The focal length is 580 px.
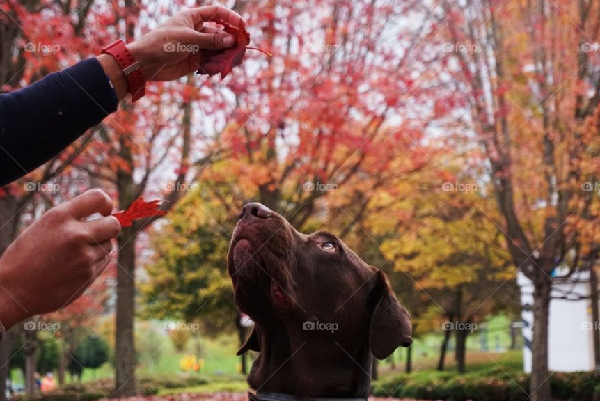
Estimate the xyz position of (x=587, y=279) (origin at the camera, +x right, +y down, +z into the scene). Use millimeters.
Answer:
(4721, 1296, 9479)

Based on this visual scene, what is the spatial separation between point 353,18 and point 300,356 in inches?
258

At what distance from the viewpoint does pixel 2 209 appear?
689 cm

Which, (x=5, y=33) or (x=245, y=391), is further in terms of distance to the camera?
(x=245, y=391)

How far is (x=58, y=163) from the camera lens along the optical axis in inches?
330

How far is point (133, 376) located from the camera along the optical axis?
31.8 feet

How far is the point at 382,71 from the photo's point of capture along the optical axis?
8266 millimetres

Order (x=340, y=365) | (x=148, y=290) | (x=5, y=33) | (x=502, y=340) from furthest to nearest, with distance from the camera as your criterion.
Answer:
1. (x=502, y=340)
2. (x=148, y=290)
3. (x=5, y=33)
4. (x=340, y=365)

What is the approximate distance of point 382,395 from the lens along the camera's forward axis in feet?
42.1

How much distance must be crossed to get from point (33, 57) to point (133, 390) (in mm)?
5904

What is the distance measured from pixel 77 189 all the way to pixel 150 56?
10461 millimetres

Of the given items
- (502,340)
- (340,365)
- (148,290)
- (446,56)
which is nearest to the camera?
(340,365)

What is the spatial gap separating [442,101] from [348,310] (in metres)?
6.66

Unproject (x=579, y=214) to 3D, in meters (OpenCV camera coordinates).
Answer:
(4.06, 0.20, 8.40)

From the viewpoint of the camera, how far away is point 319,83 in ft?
25.5

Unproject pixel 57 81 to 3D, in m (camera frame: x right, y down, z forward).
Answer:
(-0.48, -0.23, 1.15)

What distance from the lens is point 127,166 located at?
7.76 m

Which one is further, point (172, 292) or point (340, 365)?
point (172, 292)

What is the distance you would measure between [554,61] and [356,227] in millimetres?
5700

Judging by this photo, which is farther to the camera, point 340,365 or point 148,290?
point 148,290

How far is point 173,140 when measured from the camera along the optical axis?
844cm

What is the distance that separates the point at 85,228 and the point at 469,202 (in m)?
11.4

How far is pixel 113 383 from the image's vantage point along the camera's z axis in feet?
40.4
